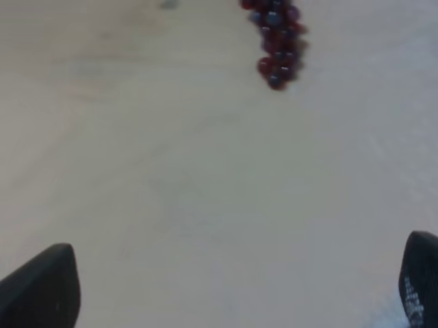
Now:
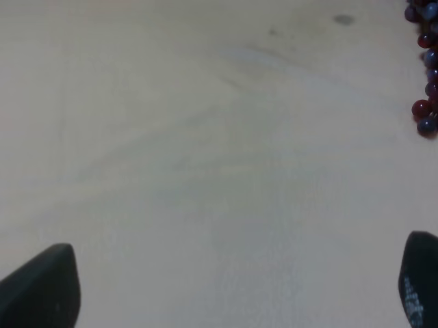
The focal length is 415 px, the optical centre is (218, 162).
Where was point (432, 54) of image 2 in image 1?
[258, 13]
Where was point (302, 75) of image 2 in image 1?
[148, 69]
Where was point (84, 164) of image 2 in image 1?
out of view
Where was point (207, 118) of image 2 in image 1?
[67, 144]
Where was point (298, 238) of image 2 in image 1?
[198, 226]
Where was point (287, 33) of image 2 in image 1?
[119, 33]
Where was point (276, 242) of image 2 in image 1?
[179, 239]
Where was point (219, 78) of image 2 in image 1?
[65, 99]
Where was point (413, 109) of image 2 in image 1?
[257, 68]
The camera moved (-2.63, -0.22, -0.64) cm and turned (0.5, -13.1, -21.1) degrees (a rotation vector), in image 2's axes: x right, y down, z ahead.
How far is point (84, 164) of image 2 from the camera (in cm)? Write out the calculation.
Match in image 1: out of view, so can't triangulate
Depth by eye ≈ 41.0 cm
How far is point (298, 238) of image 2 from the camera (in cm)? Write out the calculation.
Match in image 1: (198, 226)
Lens distortion: small
Corrected for the turn = (198, 226) rotated by (-0.5, 13.1, 21.1) degrees = (269, 236)
Disparity in x = 269 - 298 = -29 px
Pixels from centre = 269 - 218 = 51 px
Depth = (focal length * move right - pixels from centre * move ahead) / disparity = (415 * (-2.63) - 51 * (-0.64)) / (-29) = (-1091.45 - (-32.64)) / (-29) = -1058.81 / (-29) = 36.5 cm
